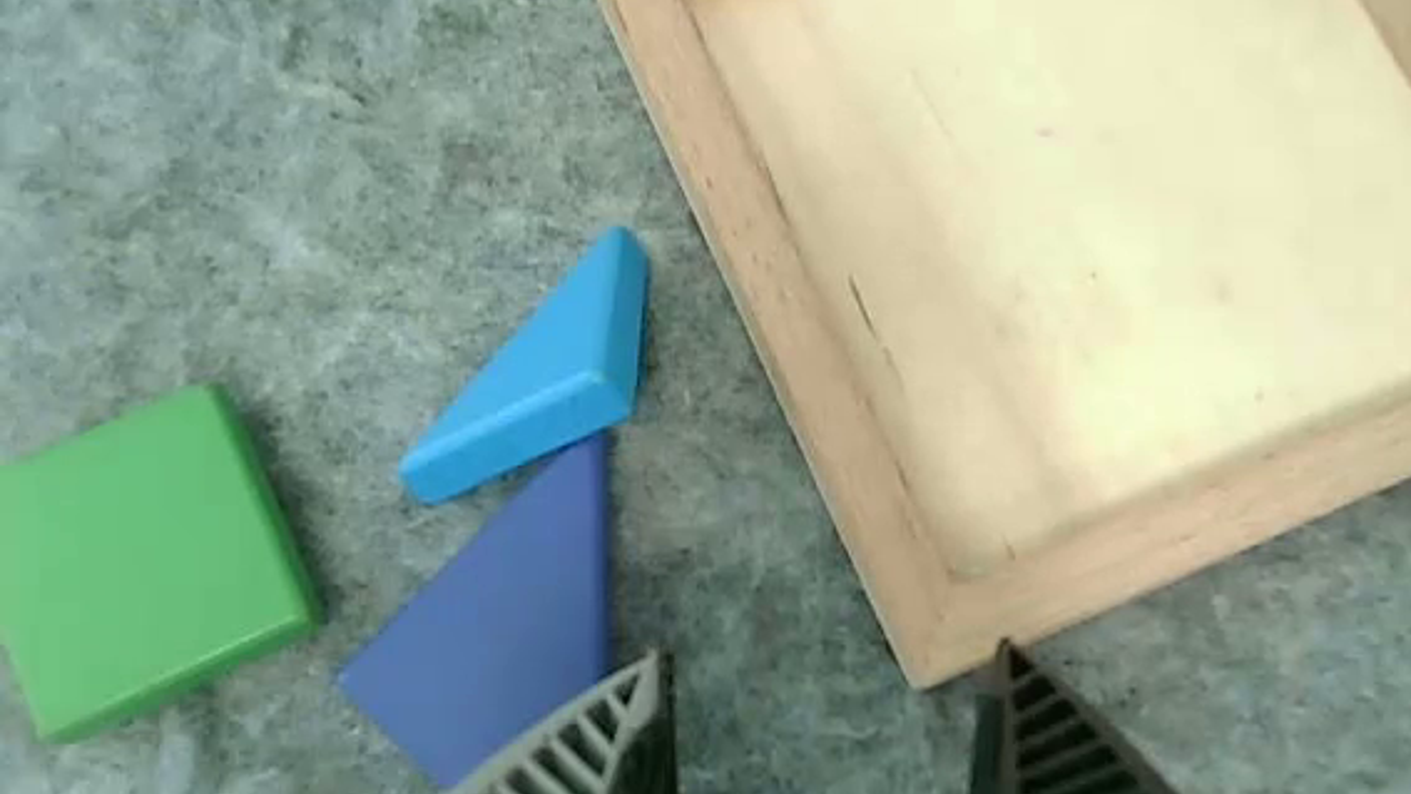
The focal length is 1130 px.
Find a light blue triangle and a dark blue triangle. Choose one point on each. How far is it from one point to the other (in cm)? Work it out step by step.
Light blue triangle: pixel (536, 394), depth ≈ 14.8 cm
Dark blue triangle: pixel (498, 623), depth ≈ 14.6 cm
Gap across the image ≈ 3.0 cm
Depth gap = 14.8 - 14.6 = 0.2 cm
Distance = √(gap across the image² + depth gap²) = √(3.0² + 0.2²) = 3.0 cm
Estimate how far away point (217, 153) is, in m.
0.17
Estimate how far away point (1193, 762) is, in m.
0.16
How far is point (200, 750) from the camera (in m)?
0.15
